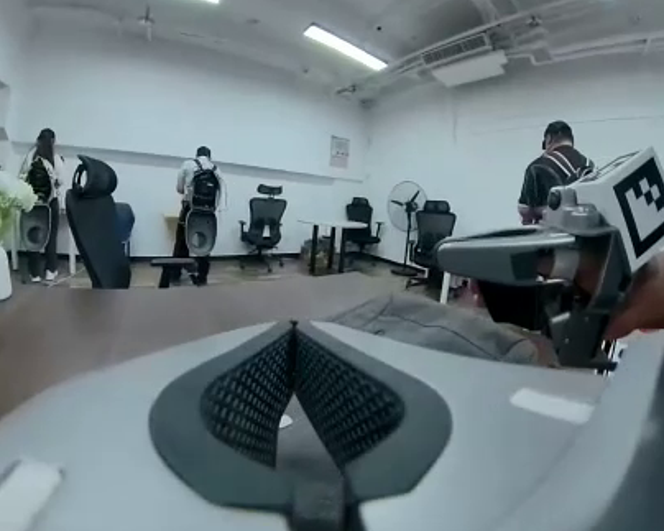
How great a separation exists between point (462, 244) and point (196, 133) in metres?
3.428

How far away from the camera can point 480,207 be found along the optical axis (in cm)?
309.5

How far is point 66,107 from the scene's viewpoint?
146.0 centimetres

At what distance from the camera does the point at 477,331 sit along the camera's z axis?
38.2 centimetres

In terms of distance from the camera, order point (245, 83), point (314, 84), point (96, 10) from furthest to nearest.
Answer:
point (314, 84)
point (245, 83)
point (96, 10)

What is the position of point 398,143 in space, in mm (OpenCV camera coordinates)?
(1206, -2024, 3899)

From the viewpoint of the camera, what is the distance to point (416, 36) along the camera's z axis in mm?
2375

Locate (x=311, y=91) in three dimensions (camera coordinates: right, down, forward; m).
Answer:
(-0.257, -2.818, 3.379)

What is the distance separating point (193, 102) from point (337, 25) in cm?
217.1

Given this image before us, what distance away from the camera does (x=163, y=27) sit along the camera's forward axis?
5.211 ft

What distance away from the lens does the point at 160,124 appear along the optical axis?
88.44 inches

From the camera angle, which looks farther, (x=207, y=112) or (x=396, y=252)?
(x=396, y=252)

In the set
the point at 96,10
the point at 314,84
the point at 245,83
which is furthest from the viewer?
the point at 314,84

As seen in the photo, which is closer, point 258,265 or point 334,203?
point 258,265

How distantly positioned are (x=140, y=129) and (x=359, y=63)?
3371mm

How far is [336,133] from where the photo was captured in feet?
12.855

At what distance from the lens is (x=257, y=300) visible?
64.8 centimetres

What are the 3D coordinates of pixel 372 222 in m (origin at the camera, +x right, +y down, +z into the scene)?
(0.751, -0.767, 4.546)

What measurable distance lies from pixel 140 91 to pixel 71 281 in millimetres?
2382

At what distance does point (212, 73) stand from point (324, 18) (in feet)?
5.462

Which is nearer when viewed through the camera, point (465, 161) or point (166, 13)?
point (166, 13)

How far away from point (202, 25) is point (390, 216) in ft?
12.646

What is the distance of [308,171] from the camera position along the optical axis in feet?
12.405
